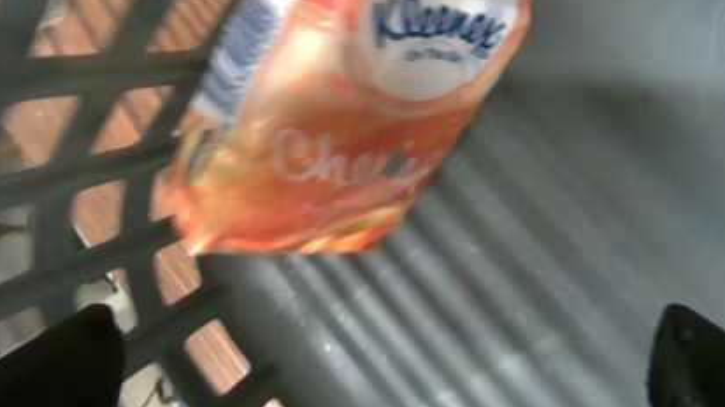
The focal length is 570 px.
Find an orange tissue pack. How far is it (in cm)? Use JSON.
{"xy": [376, 28], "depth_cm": 9.8}
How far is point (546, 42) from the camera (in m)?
0.128
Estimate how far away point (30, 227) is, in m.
0.123
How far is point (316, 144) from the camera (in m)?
0.108
